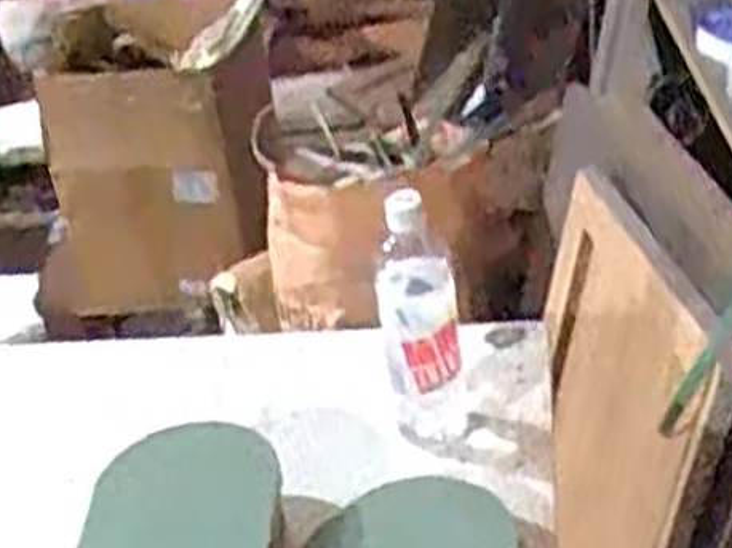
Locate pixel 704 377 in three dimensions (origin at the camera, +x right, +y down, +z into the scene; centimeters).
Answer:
(32.8, 10.1, 120.3)

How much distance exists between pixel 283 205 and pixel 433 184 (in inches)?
10.95

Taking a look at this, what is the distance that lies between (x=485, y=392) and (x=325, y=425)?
15.3cm

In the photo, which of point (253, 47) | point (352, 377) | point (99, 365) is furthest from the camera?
point (253, 47)

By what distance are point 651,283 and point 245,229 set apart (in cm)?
142.6

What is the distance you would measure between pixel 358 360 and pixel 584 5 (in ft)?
3.726

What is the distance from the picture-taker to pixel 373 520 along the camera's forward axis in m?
1.018

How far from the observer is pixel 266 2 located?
96.03 inches

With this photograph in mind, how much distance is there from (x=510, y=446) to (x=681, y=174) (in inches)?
32.91

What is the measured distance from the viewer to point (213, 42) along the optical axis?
8.123 ft

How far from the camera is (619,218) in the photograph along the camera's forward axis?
144.1 centimetres

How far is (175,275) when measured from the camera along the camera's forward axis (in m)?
2.714

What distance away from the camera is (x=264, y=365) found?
1191mm

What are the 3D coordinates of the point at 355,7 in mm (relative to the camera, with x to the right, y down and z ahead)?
(-23, -613, 2907)

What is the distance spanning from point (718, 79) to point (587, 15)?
0.668 meters

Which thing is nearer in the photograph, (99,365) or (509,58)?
(99,365)

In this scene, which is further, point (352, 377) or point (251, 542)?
point (352, 377)

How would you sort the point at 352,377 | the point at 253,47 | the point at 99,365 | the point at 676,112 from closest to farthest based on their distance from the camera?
the point at 352,377, the point at 99,365, the point at 676,112, the point at 253,47

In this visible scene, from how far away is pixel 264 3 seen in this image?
2.445 metres

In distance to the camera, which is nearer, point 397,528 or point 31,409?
point 397,528

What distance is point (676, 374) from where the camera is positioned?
125.5cm

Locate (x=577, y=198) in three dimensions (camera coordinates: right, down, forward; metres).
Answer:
(0.247, -0.088, 1.459)

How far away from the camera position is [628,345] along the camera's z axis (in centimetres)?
145.6
